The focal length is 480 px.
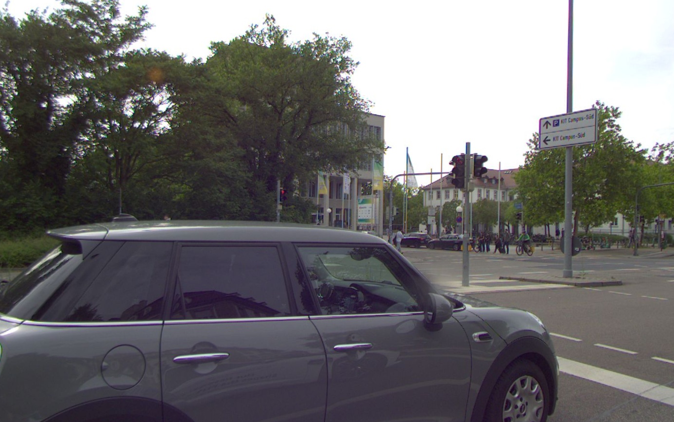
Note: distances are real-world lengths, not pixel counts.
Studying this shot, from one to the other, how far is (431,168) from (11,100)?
25026 millimetres

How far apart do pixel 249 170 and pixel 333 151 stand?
650 cm

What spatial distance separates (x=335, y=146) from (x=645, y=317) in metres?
28.6

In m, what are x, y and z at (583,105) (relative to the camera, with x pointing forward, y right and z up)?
(14.29, 7.05, 2.90)

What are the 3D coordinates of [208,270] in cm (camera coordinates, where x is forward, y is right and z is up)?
(330, -90, -40)

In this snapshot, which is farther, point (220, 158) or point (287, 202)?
point (287, 202)

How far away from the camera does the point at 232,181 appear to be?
89.6 feet

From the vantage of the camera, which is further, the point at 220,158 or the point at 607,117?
the point at 607,117

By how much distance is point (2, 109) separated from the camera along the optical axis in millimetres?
22616

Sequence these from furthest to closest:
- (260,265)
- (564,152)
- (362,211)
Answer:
(362,211), (564,152), (260,265)

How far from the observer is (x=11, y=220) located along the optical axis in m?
20.8

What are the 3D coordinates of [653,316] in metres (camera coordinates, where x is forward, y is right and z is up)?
(8.16, 5.16, -1.66)

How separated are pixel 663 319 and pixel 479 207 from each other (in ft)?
201

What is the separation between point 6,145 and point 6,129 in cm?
103

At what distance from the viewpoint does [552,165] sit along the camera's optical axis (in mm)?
43024

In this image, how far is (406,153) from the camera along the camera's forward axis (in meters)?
51.3

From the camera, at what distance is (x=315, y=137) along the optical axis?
3721 centimetres

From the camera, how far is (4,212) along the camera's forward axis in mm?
20649

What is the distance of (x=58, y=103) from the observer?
22647 millimetres

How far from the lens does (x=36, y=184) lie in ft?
74.4

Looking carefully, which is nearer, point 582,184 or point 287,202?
point 287,202

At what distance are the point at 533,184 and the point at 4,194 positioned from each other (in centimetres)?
3900

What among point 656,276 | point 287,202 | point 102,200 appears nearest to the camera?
point 656,276
